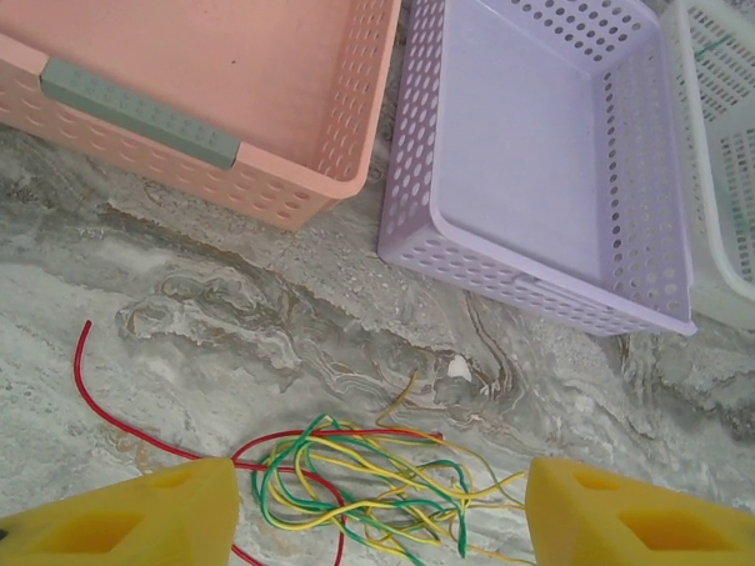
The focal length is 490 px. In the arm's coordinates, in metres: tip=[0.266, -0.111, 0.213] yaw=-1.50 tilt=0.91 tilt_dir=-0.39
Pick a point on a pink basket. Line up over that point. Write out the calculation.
Pink basket: pixel (286, 75)
Spot straight below the gripper: (195, 476)
Gap right in the image: about 0.028 m
Gap up in the image: about 0.269 m
Image right, in the arm's axes = (cos(yaw), sin(yaw)) = (cos(-1.50), sin(-1.50)) = (0.071, -0.997)
Image up, in the arm's axes = (-sin(yaw), cos(yaw)) = (0.997, 0.071)
Move = gap right * image right + gap up * image up = 0.028 * (0.071, -0.997) + 0.269 * (0.997, 0.071) = (0.270, -0.009) m
Goal = tip + move = (0.266, -0.111) + (0.270, -0.009) = (0.536, -0.120) m
Length of the move = sqrt(0.270^2 + (-0.009)^2) = 0.270 m
Already lined up (within 0.02 m)? 0.270 >= 0.02, so no
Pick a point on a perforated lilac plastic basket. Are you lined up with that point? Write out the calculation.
Perforated lilac plastic basket: pixel (534, 194)
Spot straight below the gripper: (195, 476)
Gap right in the image: about 0.266 m
Gap up in the image: about 0.244 m
Image right, in the arm's axes = (cos(yaw), sin(yaw)) = (cos(-1.50), sin(-1.50)) = (0.071, -0.997)
Image up, in the arm's axes = (-sin(yaw), cos(yaw)) = (0.997, 0.071)
Move = gap right * image right + gap up * image up = 0.266 * (0.071, -0.997) + 0.244 * (0.997, 0.071) = (0.262, -0.248) m
Goal = tip + move = (0.266, -0.111) + (0.262, -0.248) = (0.528, -0.359) m
Length of the move = sqrt(0.262^2 + (-0.248)^2) = 0.361 m
Lined up (within 0.02 m)? 0.361 >= 0.02, so no
